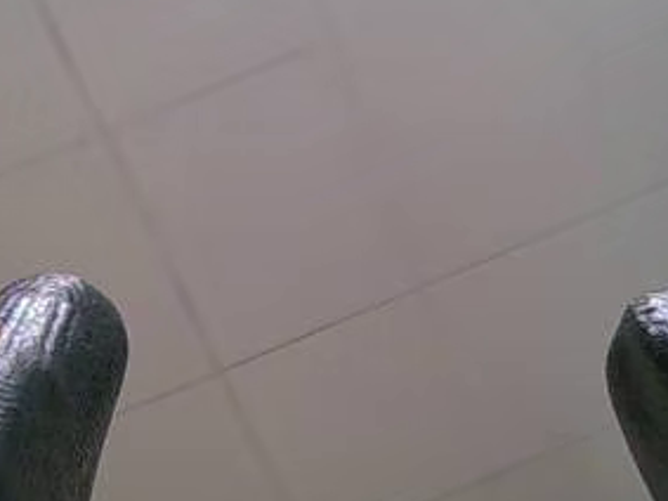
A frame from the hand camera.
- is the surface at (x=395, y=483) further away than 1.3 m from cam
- no
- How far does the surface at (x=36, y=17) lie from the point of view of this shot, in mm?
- approximately 691 mm
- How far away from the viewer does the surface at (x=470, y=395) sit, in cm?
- approximately 92.2 cm
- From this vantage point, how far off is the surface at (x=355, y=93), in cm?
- approximately 77.5 cm
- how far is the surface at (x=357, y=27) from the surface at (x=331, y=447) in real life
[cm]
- approximately 39.7 cm
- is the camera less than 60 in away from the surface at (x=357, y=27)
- yes
